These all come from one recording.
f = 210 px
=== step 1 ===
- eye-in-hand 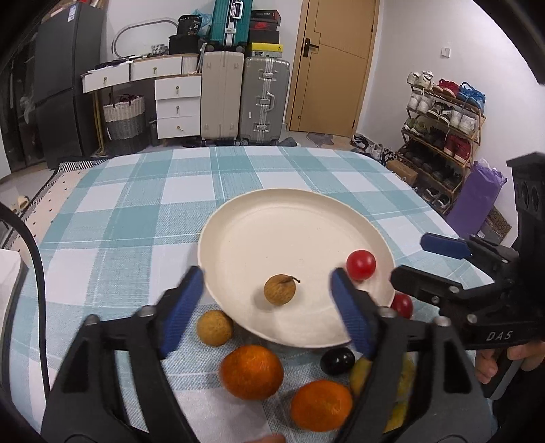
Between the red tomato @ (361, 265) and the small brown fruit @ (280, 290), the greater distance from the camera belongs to the red tomato.
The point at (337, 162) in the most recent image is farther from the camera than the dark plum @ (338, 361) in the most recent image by 354 mm.
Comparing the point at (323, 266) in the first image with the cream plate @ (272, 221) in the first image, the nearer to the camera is the point at (323, 266) in the first image.
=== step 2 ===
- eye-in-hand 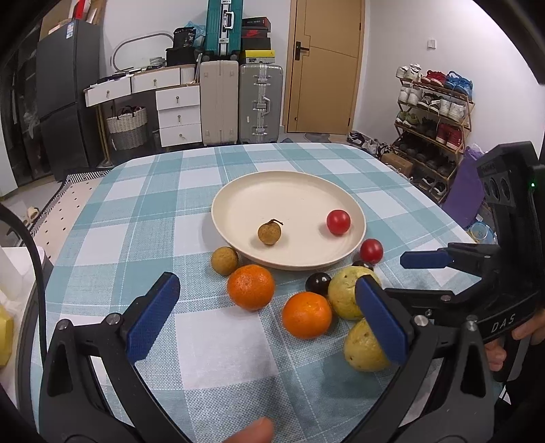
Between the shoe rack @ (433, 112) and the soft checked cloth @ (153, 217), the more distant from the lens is the shoe rack.
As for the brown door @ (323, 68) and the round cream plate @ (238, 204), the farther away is the brown door.
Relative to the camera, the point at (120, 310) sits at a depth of 170 mm.
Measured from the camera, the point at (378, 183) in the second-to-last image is 431 mm away.
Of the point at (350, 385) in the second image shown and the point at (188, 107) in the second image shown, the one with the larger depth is the point at (188, 107) in the second image shown.
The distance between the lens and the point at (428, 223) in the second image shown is 334 mm.
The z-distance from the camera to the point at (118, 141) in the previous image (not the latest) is 1360 mm.
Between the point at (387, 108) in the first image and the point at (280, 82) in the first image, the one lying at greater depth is the point at (387, 108) in the first image.
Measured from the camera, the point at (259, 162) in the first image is 419 mm away.
